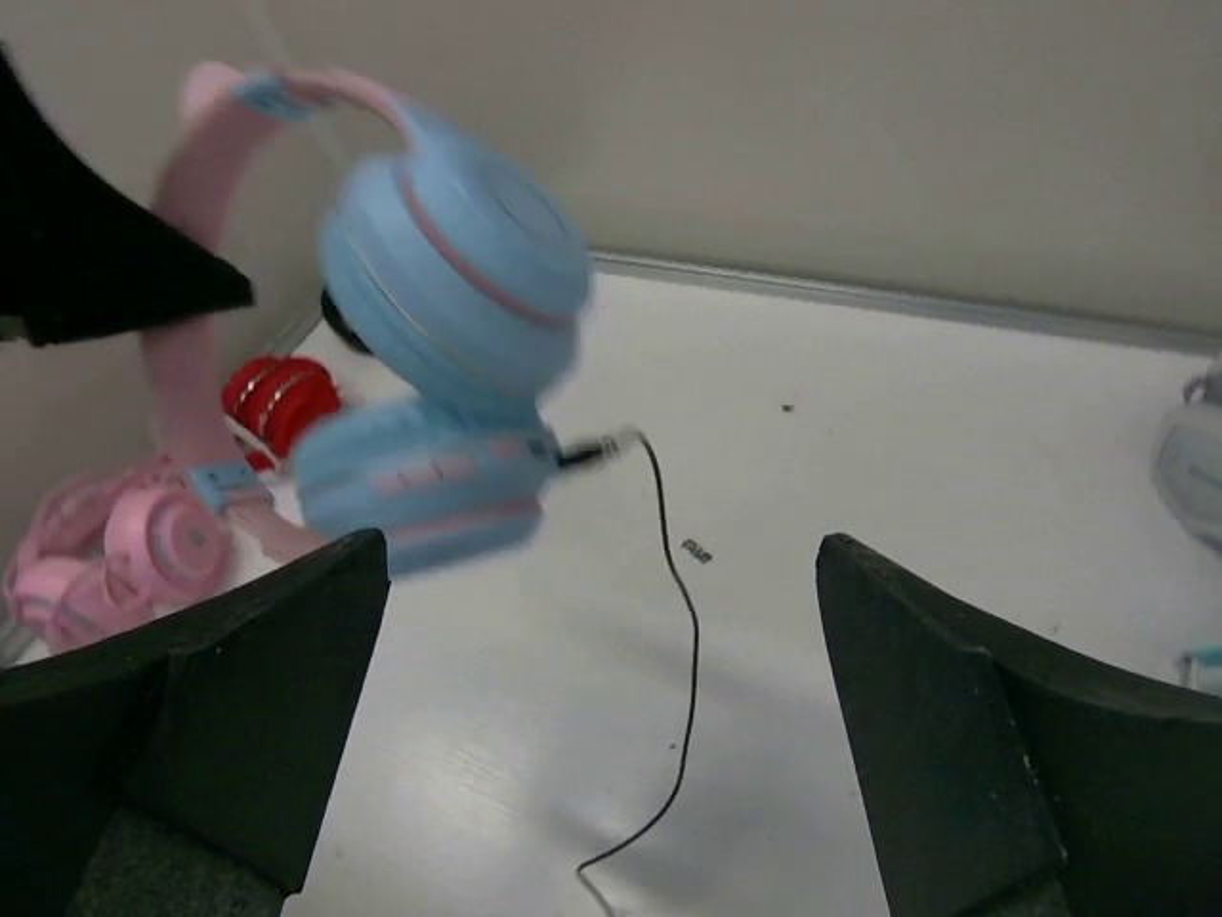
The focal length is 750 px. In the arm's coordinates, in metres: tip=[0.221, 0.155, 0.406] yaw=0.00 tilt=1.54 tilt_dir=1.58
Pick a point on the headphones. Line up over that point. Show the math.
Headphones: pixel (455, 268)
Going straight down, the gripper lands at: (763, 881)
Error right in the picture ≈ -0.047 m
Error up in the picture ≈ 0.103 m
Picture right, in the arm's axes = (cos(yaw), sin(yaw)) = (cos(0.00), sin(0.00)) = (1.000, 0.000)
Picture up, in the arm's axes = (-sin(yaw), cos(yaw)) = (0.000, 1.000)
Move = error right × picture right + error up × picture up = -0.047 × (1.000, 0.000) + 0.103 × (0.000, 1.000) = (-0.047, 0.103) m
Goal = tip + move = (0.221, 0.155) + (-0.047, 0.103) = (0.174, 0.258) m
Length of the move = √((-0.047)² + 0.103²) = 0.113 m
Lined up to begin with (within 0.02 m)? 0.113 ≥ 0.02, so no
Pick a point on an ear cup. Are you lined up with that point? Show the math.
Ear cup: pixel (447, 482)
Going straight down, the gripper lands at: (763, 881)
Error right in the picture ≈ -0.064 m
Error up in the picture ≈ 0.062 m
Picture right, in the arm's axes = (cos(yaw), sin(yaw)) = (cos(0.00), sin(0.00)) = (1.000, 0.000)
Picture up, in the arm's axes = (-sin(yaw), cos(yaw)) = (0.000, 1.000)
Move = error right × picture right + error up × picture up = -0.064 × (1.000, 0.000) + 0.062 × (0.000, 1.000) = (-0.064, 0.062) m
Goal = tip + move = (0.221, 0.155) + (-0.064, 0.062) = (0.157, 0.217) m
Length of the move = √((-0.064)² + 0.062²) = 0.089 m
Lined up (within 0.02 m)? 0.089 ≥ 0.02, so no
